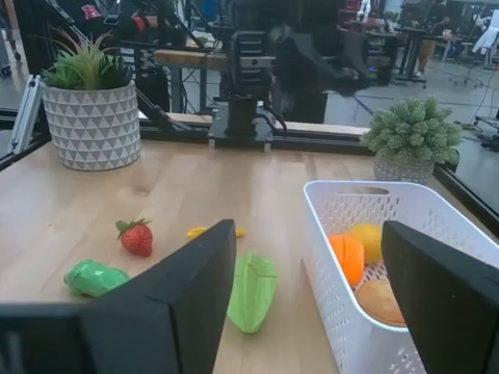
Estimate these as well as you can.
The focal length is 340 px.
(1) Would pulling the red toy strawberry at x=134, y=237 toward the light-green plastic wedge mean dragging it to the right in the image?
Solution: yes
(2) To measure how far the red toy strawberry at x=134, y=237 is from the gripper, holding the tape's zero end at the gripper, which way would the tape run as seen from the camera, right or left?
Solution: left
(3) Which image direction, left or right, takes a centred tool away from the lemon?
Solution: left
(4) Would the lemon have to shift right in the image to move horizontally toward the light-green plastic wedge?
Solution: no
